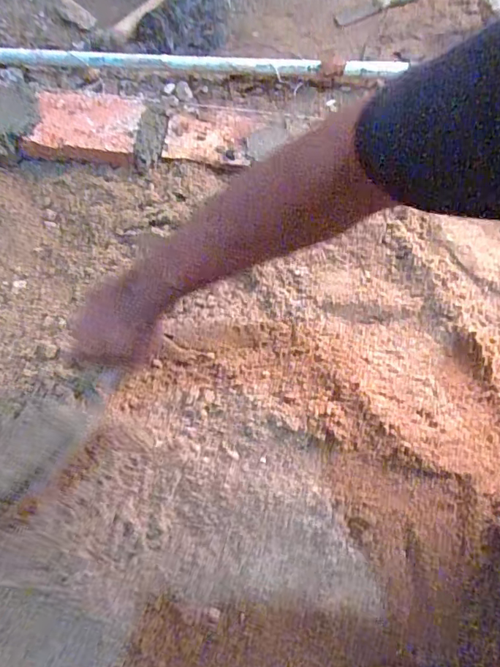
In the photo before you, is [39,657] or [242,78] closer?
[39,657]

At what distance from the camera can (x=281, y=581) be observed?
0.535m

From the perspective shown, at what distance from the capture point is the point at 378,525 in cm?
55.9

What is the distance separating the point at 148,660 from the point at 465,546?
359 mm

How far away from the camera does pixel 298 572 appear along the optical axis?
539 mm

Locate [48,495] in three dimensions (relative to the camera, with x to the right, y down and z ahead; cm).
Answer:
(-22.4, 18.0, 55.2)

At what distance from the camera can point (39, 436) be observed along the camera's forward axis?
576mm

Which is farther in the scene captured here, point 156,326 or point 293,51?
point 293,51

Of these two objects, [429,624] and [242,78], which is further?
[242,78]

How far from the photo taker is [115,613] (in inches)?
20.46

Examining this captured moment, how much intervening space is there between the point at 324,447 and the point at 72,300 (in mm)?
385

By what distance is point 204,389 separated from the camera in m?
0.616

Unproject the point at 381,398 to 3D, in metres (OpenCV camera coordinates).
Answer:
(0.160, 0.079, 0.601)

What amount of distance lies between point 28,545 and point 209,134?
23.81 inches

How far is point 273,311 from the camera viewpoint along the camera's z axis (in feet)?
2.149

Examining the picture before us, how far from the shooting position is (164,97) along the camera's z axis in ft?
3.099

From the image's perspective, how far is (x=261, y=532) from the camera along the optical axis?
0.551m

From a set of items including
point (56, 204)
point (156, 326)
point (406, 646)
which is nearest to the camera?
point (406, 646)

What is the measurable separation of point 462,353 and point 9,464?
1.840 feet

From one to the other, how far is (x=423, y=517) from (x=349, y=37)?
2.970 ft

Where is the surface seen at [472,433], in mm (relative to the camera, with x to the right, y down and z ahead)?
(267, 120, 595)

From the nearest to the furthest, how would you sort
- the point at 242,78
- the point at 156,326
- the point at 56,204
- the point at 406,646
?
the point at 406,646, the point at 156,326, the point at 56,204, the point at 242,78

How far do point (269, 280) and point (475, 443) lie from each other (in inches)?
12.93
